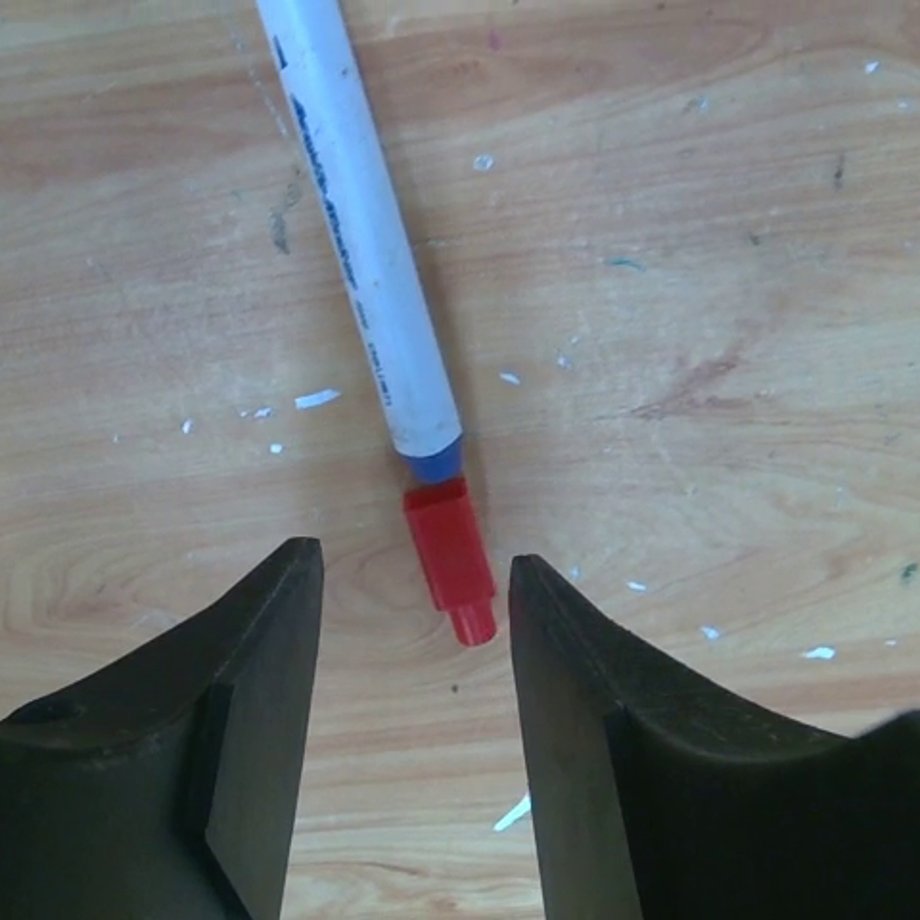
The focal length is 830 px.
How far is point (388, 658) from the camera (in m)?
0.185
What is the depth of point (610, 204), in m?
0.151
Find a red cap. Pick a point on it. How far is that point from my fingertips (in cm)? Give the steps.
Where the fingertips would meet: pixel (411, 571), depth: about 14.9 cm
Red cap: pixel (443, 522), depth: about 16.2 cm
Forward = object depth - fingertip depth = 16.2 - 14.9 = 1.3 cm
Right of the fingertips: about 0.6 cm
Down from the fingertips: about -0.8 cm
Total distance = sqrt(forward^2 + right^2 + down^2) = sqrt(1.3^2 + 0.6^2 + (-0.8)^2) = 1.6 cm
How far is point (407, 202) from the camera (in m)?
0.151
